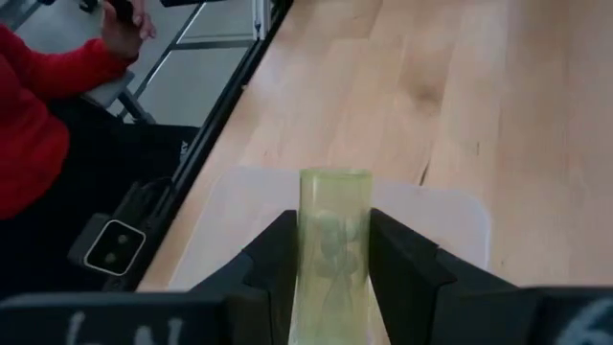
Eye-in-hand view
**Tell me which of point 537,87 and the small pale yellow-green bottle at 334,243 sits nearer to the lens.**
small pale yellow-green bottle at 334,243

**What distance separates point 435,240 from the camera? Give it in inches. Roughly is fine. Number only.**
9

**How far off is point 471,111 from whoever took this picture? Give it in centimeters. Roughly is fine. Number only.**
28

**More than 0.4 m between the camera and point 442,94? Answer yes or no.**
No

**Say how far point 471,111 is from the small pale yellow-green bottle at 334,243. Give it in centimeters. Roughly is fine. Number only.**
25

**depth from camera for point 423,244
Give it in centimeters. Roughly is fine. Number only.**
8

